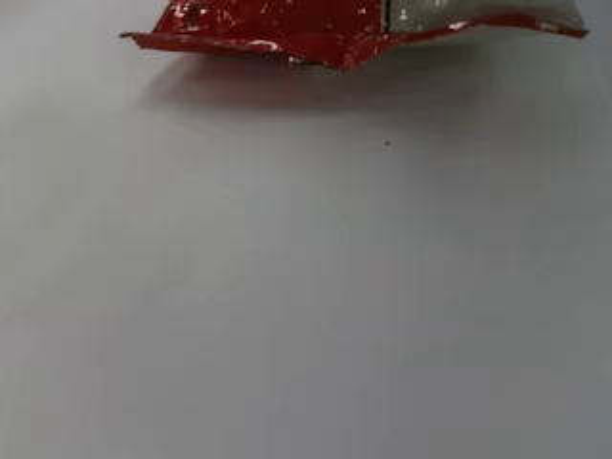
Does the spot at (475, 222) sit beyond the 18 cm mark from the camera?
(A) No (B) Yes
Answer:
B
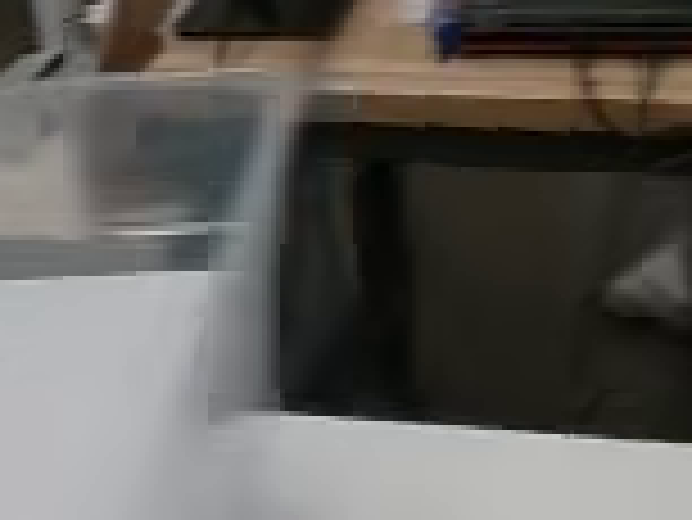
Does the spot at (481, 20) sit beyond the 200 cm mark from the camera?
(A) Yes (B) No
Answer:
B
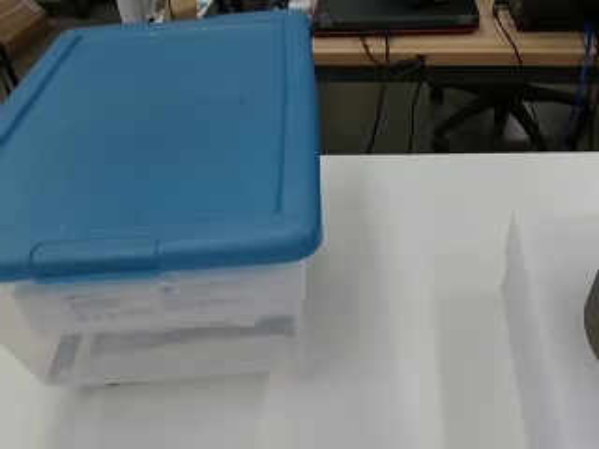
Does the spot at (51, 131) sit beyond the 80 cm mark from the camera?
(A) Yes (B) No
Answer:
B
